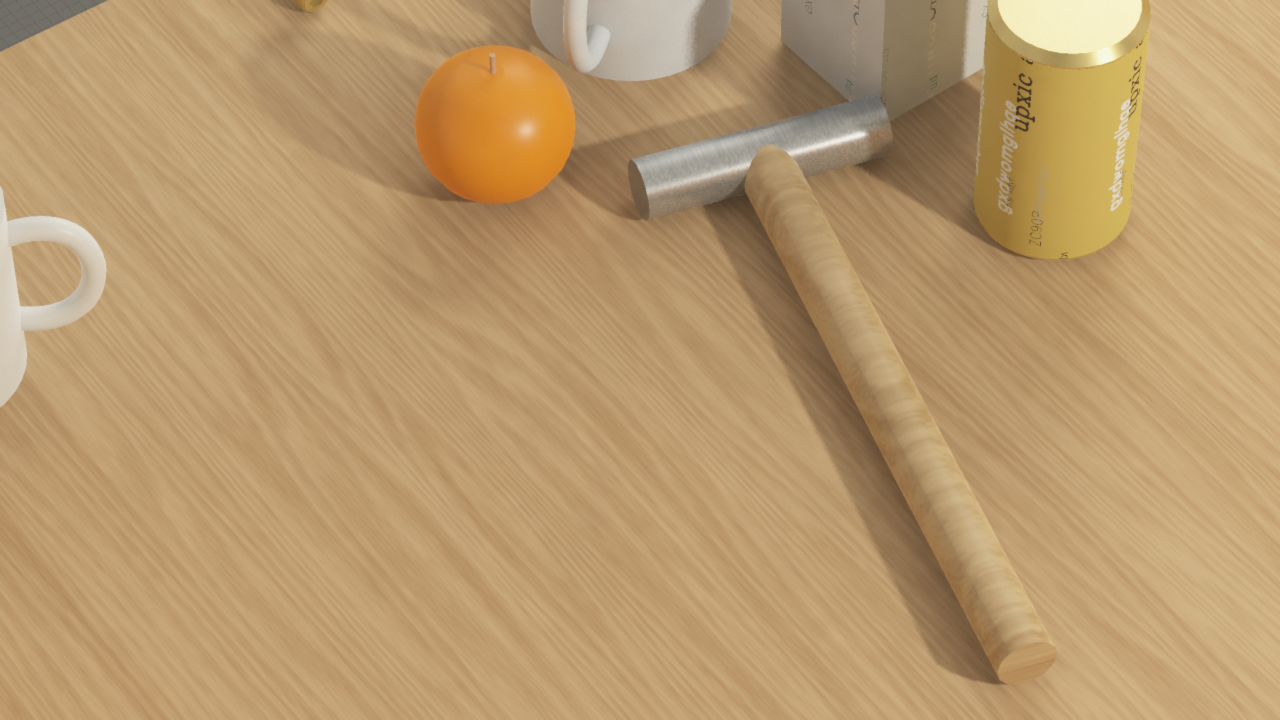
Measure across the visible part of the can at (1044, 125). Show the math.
Physical size ≈ 6.5 cm
Edge pixels: (979, 121), (1138, 133)
Apparent size = √((1138 - 979)² + (133 - 121)²) = 159 px
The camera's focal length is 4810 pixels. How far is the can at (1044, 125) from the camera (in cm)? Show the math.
Distance from the camera = focal length · physical size / apparent size = 4810 · 6.5 / 159 = 196.6 cm
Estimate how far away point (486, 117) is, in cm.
198.8
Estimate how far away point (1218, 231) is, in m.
2.021
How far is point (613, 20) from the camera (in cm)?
205.4
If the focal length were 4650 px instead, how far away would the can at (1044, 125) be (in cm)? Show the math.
Distance from the camera = focal length · physical size / apparent size = 4650 · 6.5 / 159 = 190.1 cm
